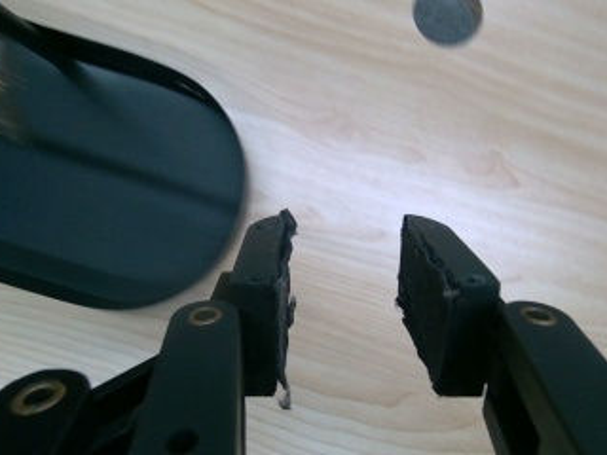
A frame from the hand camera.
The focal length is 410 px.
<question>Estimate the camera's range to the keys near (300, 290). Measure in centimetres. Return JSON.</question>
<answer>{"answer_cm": null}</answer>
